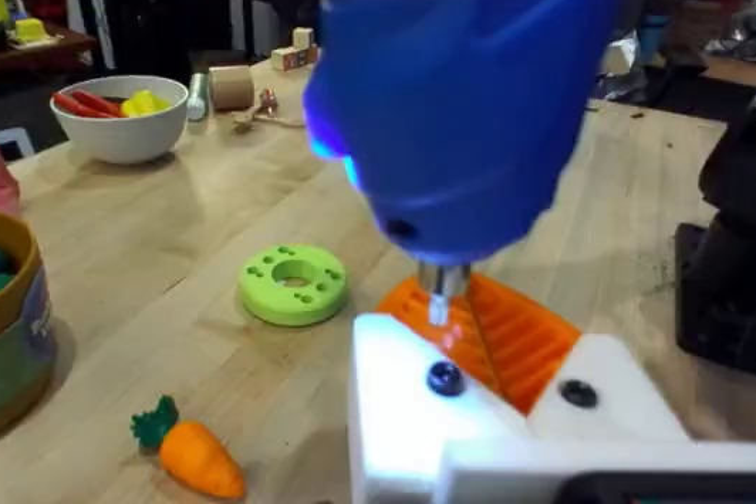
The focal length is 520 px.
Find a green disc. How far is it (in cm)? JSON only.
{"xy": [292, 276], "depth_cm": 44.3}
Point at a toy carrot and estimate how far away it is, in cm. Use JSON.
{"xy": [193, 455], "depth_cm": 28.3}
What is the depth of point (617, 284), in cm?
46.1
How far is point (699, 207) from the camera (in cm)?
57.9
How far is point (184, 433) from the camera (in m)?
0.29
